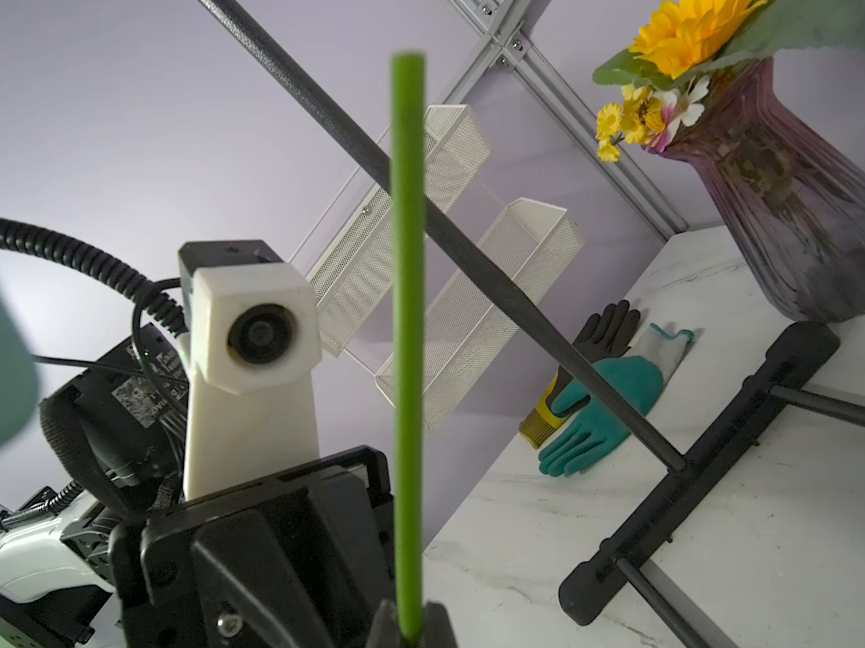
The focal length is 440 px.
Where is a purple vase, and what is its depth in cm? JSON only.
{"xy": [831, 239], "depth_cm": 34.4}
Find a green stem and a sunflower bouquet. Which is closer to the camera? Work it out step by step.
Green stem: pixel (408, 63), depth ≈ 5.7 cm
Sunflower bouquet: pixel (705, 35), depth ≈ 27.1 cm
Depths: 5.7 < 27.1
Closer to the camera: green stem
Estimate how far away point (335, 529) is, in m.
0.141
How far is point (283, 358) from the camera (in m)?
0.145
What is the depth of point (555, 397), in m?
0.653
